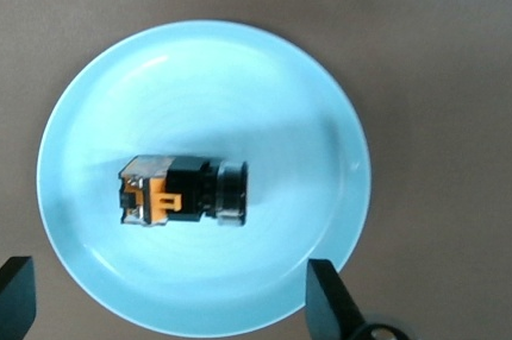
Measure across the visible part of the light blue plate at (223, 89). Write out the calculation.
True size ≈ 18.5 cm
Opposite edges: (88, 292), (317, 63)
Size in pixels = √((317 - 88)² + (292 - 63)²) = 324 px
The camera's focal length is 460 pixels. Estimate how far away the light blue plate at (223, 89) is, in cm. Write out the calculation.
Distance from the camera = focal length × true size / size in pixels = 460 × 18.5 / 324 = 26.3 cm
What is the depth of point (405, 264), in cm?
28.3
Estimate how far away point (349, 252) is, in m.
0.26
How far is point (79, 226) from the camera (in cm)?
27.3
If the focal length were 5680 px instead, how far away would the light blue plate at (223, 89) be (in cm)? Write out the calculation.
Distance from the camera = focal length × true size / size in pixels = 5680 × 18.5 / 324 = 324.3 cm
